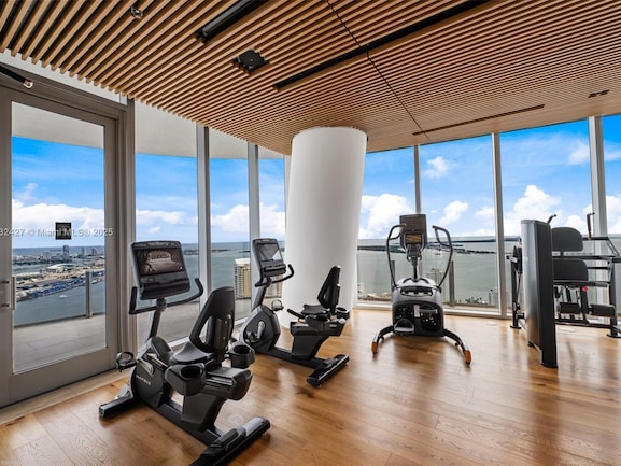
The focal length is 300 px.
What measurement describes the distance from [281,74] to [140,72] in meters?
1.42

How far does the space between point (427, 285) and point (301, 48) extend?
332 centimetres

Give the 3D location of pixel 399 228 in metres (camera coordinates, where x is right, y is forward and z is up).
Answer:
(1.38, 4.53, 0.07)

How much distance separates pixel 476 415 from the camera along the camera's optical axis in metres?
2.32

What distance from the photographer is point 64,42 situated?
8.52 feet

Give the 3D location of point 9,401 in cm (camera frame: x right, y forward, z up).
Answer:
(-266, 272, -150)

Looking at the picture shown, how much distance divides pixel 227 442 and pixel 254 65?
10.6 ft

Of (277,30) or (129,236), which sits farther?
(129,236)

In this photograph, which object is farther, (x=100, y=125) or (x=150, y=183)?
(x=150, y=183)

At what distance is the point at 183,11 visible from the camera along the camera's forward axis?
2308 millimetres

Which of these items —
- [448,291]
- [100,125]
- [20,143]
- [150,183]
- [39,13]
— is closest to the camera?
[39,13]

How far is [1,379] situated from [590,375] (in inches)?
217

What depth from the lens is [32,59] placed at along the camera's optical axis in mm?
2786

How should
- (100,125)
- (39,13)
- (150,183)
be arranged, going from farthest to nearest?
(150,183) → (100,125) → (39,13)

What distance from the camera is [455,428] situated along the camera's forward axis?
2.18m

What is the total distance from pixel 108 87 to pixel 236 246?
2.89 metres

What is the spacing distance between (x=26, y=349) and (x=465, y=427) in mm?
3928

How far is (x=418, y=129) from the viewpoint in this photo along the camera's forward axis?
190 inches

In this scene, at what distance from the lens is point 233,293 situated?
6.64 ft

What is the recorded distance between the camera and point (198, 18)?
238 centimetres

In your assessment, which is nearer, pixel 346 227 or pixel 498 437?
pixel 498 437

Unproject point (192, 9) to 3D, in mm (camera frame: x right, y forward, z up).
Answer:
(-887, 2270, 1685)

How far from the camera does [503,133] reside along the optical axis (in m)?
5.07
